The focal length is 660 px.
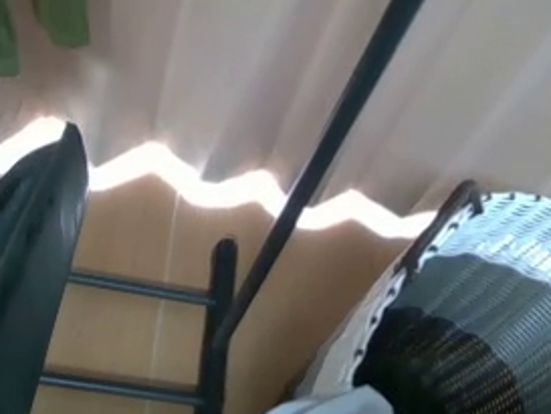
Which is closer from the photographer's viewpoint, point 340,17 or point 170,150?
point 340,17

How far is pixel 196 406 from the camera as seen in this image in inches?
36.90

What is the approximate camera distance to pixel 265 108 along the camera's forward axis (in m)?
0.983

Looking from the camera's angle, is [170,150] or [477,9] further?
[170,150]

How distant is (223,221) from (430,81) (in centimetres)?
41.3

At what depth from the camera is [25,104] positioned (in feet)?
3.277

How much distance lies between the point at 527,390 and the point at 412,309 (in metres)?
0.194

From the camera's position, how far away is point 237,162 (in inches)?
43.34

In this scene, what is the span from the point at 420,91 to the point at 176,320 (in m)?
0.499

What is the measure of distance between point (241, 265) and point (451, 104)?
1.374 ft

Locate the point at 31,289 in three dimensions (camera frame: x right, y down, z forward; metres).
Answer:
(-0.036, 0.012, 0.096)

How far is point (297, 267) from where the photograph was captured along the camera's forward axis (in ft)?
3.649

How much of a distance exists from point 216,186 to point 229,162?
0.179ft

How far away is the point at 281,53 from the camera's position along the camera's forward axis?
34.95 inches

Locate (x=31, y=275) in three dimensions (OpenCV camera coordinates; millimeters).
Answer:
(-36, 10, 96)

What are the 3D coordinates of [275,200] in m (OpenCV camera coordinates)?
(0.002, -0.011, 1.146)

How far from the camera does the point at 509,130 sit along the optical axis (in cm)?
99.3

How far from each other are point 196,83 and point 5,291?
2.893 ft

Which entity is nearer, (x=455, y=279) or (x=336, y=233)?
(x=455, y=279)

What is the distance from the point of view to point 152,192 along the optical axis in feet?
3.580

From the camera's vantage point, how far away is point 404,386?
102.0cm
